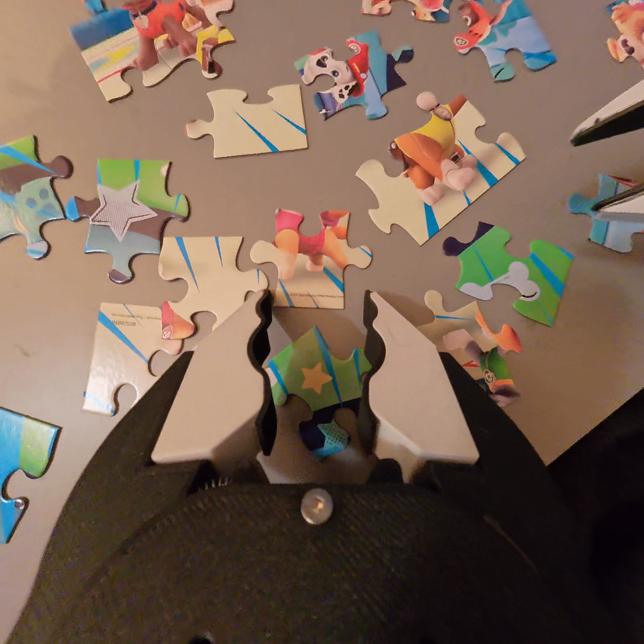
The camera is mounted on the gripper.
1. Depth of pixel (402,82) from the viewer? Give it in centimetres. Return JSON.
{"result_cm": 17.2}
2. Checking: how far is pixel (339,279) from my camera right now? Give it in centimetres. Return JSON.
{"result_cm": 15.5}
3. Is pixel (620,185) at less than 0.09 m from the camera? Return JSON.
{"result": false}
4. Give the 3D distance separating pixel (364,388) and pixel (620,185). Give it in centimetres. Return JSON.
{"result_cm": 21.3}
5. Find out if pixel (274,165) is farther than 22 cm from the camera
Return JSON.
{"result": false}
